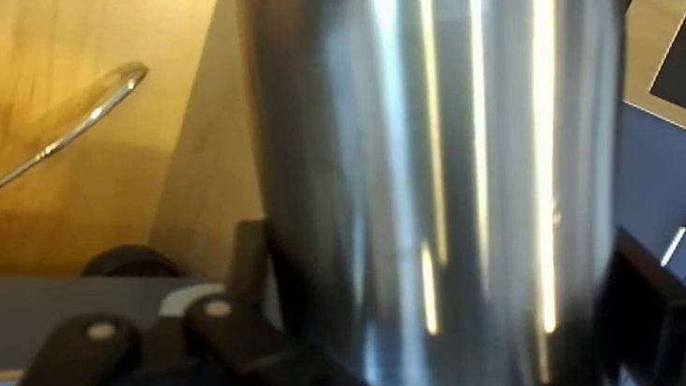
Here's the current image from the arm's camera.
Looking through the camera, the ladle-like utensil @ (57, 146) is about 0.418 metres away.
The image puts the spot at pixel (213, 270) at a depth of 0.469 metres.
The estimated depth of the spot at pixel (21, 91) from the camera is 0.401 metres.
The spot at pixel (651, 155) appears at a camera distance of 1.431 metres.
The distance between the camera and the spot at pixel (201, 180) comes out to 0.480 metres.
